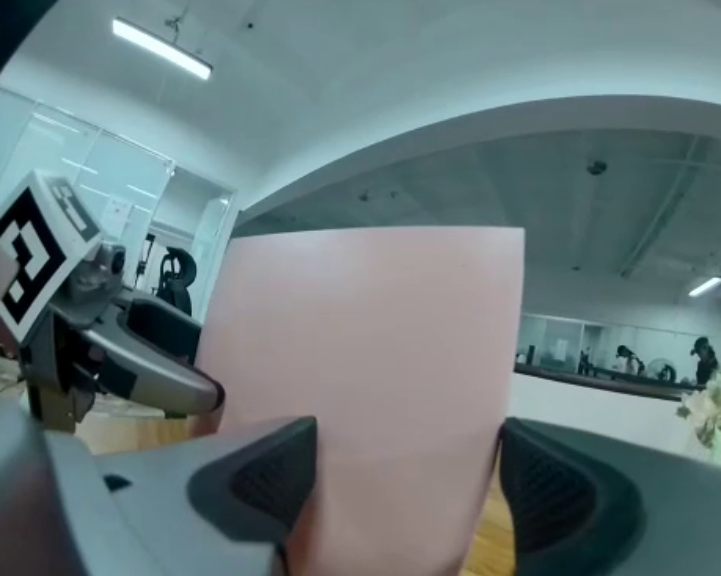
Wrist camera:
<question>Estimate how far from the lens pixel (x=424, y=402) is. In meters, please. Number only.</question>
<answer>0.080</answer>
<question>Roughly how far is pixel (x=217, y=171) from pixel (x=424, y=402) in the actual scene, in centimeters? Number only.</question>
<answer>382.3</answer>
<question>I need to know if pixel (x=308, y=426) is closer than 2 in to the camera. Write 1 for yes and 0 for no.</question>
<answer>0</answer>
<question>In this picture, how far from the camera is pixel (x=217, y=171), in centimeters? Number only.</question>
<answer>291.8</answer>
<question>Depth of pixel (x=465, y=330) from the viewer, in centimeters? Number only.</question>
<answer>8.3</answer>
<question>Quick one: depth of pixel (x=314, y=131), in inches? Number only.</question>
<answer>91.5</answer>
